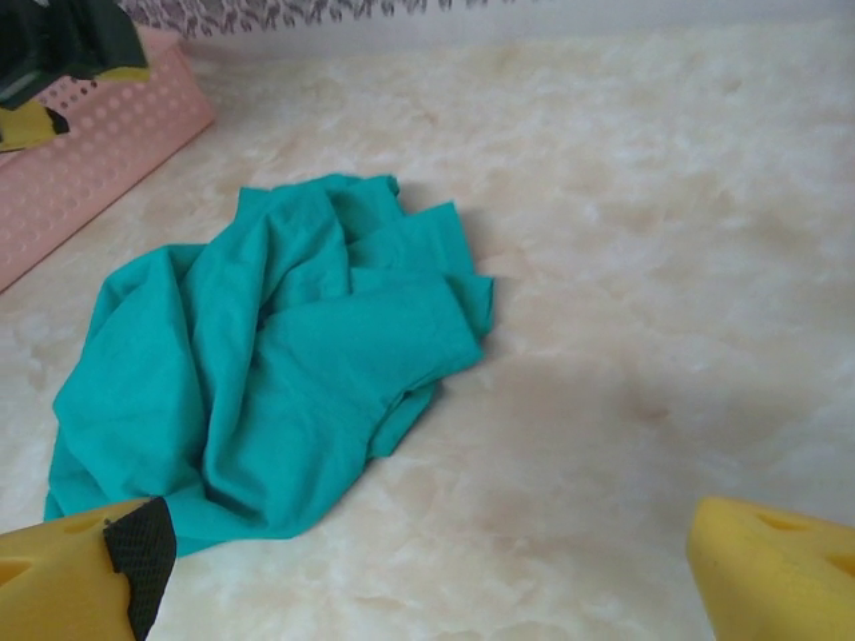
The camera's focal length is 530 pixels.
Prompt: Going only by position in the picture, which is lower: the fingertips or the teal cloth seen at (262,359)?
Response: The fingertips

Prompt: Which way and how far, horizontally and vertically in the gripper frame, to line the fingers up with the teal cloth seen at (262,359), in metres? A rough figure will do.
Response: Left by 0.09 m, down by 0.07 m

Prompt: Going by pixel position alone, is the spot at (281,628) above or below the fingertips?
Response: Below

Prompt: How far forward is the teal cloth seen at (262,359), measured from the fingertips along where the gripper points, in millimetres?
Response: 177 mm

